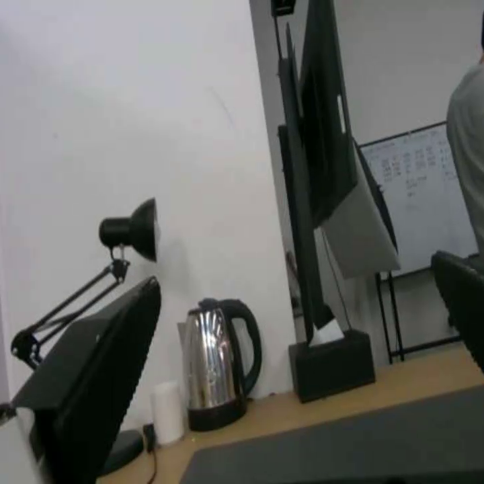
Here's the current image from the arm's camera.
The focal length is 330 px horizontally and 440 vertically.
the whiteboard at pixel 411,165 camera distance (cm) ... 276
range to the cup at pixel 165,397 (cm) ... 76
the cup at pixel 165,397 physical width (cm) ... 7
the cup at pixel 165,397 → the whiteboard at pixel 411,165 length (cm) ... 260
